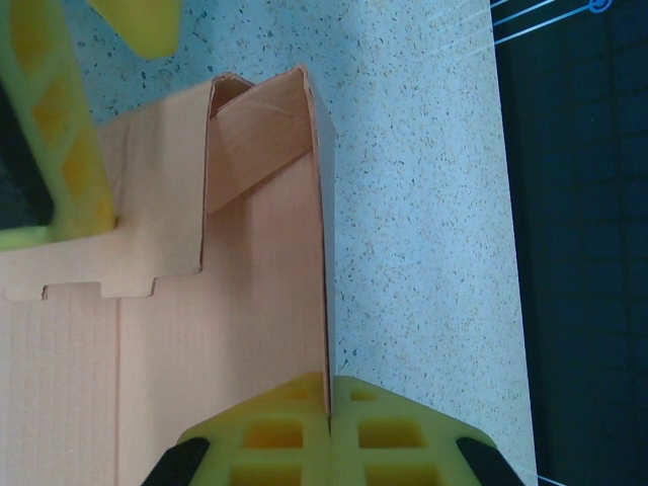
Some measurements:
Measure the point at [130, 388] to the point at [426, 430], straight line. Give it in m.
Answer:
Approx. 0.128 meters.
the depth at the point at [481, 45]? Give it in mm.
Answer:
Approx. 378 millimeters.
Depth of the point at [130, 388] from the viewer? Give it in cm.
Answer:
Approx. 15.2 centimeters.
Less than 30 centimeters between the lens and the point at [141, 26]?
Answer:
Yes.
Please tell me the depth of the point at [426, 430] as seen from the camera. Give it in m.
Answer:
Approx. 0.066 meters.
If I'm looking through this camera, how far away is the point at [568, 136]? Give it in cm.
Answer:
Approx. 38.5 centimeters.
